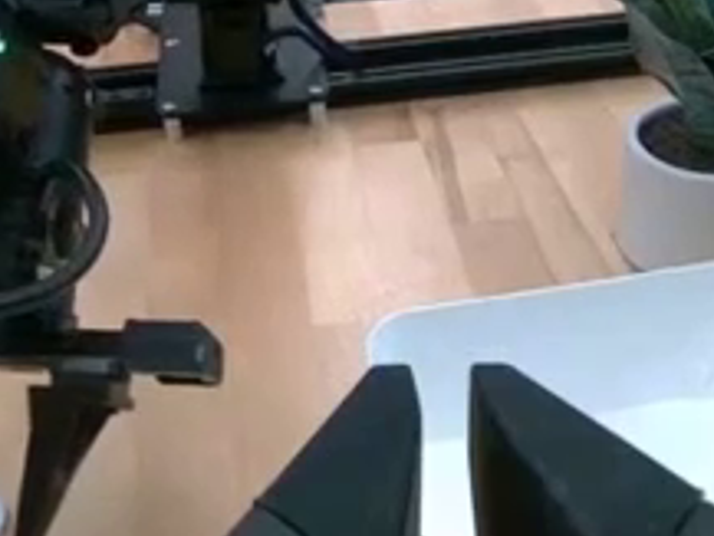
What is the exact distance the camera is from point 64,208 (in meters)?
0.42

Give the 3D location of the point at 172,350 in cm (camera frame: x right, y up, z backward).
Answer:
(-7.2, -3.2, -41.8)

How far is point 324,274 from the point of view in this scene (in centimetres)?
63.4

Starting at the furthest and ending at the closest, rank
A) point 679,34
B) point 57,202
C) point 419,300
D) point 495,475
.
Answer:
point 419,300
point 679,34
point 57,202
point 495,475

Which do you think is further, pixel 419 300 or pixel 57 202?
pixel 419 300

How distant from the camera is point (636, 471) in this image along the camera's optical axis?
81 millimetres

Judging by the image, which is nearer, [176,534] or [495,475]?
[495,475]

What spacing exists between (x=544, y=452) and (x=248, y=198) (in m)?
0.63

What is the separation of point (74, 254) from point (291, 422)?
175mm

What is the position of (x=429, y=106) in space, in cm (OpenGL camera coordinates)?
(5.4, 12.0, -78.8)

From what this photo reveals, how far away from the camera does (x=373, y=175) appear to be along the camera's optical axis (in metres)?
0.72

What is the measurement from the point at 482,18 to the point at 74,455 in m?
0.58

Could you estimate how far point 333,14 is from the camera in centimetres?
90.7

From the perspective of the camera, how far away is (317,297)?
0.62m

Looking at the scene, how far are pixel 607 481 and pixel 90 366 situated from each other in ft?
1.18

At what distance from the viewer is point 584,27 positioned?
840mm

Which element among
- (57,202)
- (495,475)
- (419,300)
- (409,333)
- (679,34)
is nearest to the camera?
(495,475)

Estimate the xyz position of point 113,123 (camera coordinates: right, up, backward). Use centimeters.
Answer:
(-17.9, 10.7, -78.2)

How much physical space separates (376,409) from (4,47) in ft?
1.04

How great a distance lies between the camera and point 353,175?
71.9 centimetres

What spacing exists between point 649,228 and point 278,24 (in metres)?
0.35

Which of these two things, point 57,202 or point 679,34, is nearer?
point 57,202

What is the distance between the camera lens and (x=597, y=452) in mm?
84
